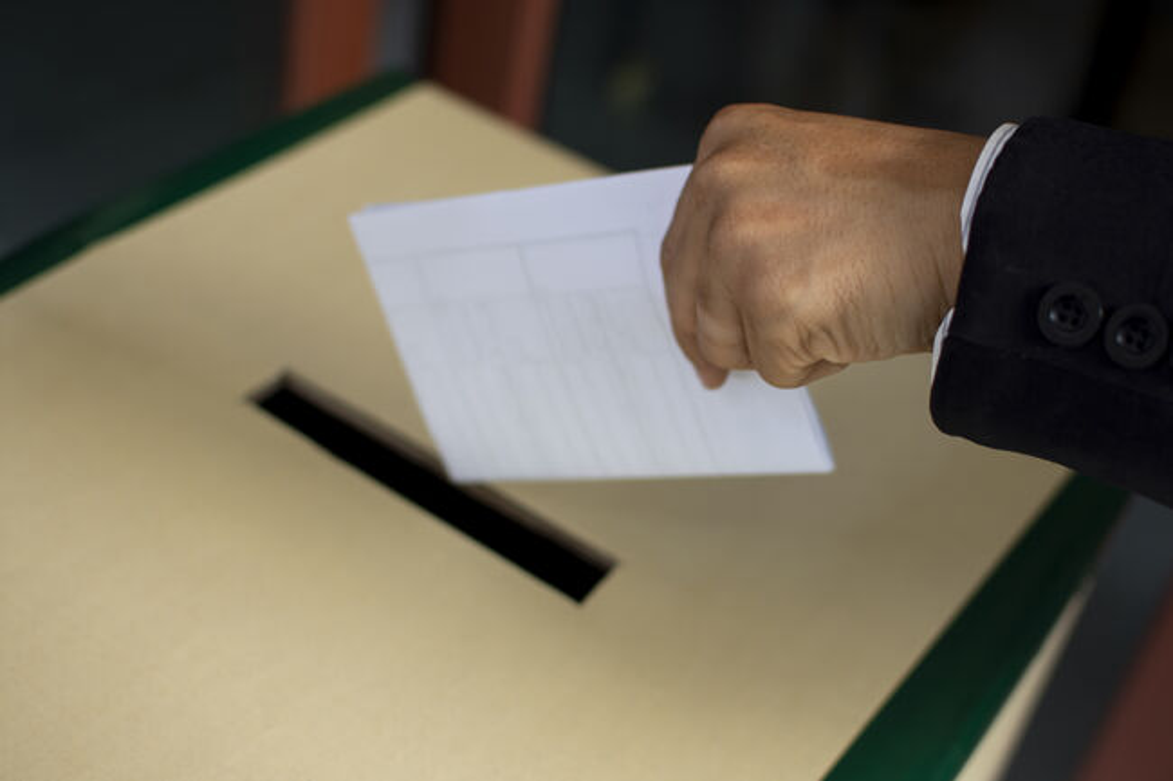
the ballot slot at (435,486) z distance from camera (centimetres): 75.2
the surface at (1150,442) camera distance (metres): 0.548
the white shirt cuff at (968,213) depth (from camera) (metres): 0.560
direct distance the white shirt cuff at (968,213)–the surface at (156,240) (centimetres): 39.1
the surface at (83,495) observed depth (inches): 26.8
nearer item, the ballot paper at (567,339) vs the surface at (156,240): ballot paper at (567,339)
